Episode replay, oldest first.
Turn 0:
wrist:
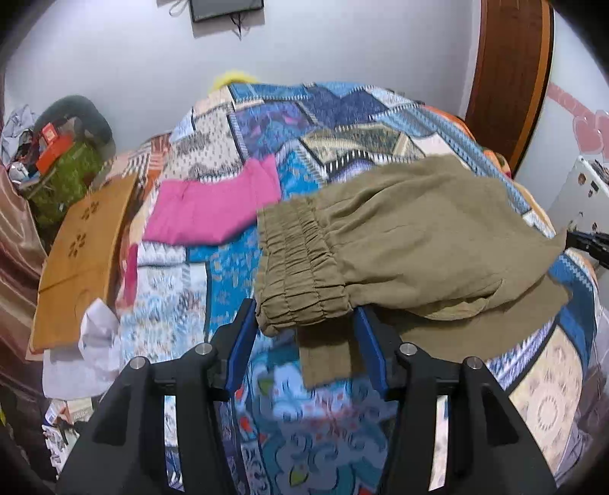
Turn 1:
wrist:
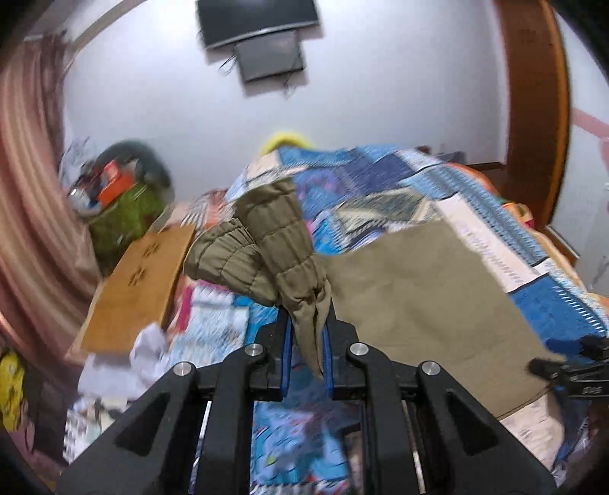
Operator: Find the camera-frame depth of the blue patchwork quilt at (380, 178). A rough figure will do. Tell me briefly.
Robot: Looks like 64 cm.
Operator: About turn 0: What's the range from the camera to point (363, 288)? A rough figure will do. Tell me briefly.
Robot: Around 13 cm.
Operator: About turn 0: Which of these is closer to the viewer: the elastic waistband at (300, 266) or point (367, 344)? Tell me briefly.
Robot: Pretty sure it's point (367, 344).
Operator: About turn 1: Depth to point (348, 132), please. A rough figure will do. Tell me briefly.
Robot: It's about 150 cm away.
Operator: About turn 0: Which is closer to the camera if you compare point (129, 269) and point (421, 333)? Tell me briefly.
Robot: The nearer one is point (421, 333).
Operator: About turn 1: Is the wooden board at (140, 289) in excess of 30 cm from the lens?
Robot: Yes.
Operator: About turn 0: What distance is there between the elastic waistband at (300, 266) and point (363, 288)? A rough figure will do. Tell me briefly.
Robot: They're about 4 cm apart.
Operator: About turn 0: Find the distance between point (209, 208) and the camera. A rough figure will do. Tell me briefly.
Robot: I'd say 38 cm.
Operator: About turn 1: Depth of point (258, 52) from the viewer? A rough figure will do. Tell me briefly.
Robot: 103 cm.
